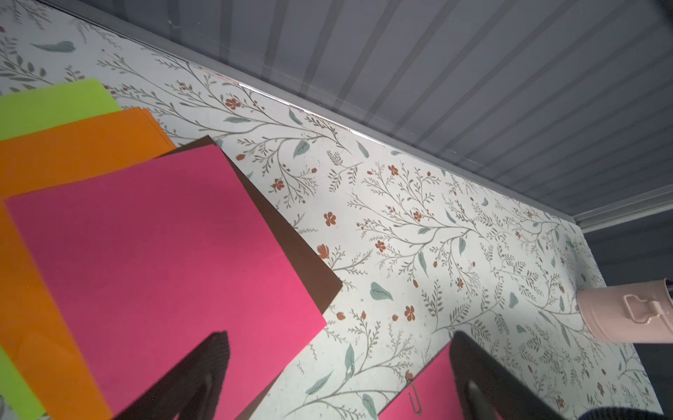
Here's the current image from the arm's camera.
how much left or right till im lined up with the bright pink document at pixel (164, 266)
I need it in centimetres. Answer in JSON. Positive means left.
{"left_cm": 14.0}
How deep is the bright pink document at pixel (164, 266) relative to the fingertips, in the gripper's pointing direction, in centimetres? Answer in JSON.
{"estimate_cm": 9.0}
